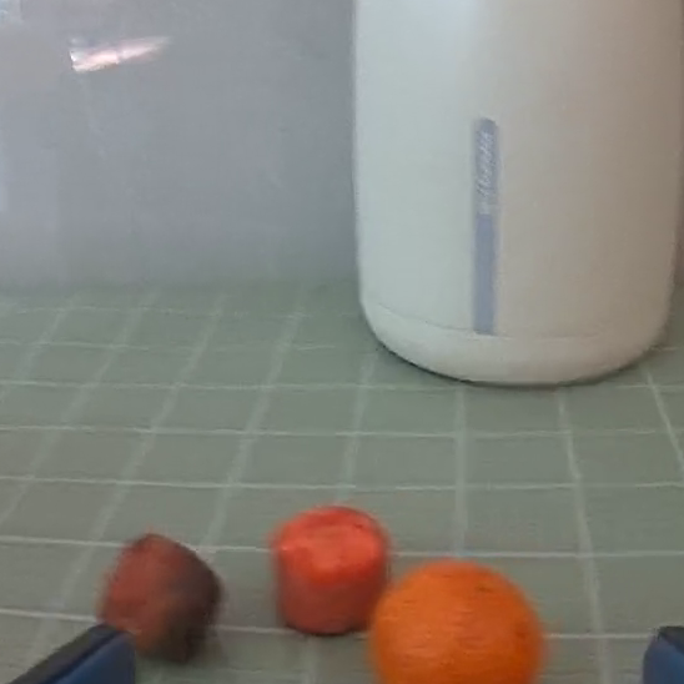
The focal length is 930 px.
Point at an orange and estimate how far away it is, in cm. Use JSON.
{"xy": [461, 639], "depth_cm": 19.0}
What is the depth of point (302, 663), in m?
0.229
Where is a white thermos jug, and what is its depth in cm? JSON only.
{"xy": [523, 8], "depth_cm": 28.6}
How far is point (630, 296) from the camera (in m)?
0.341
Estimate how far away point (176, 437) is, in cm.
32.6
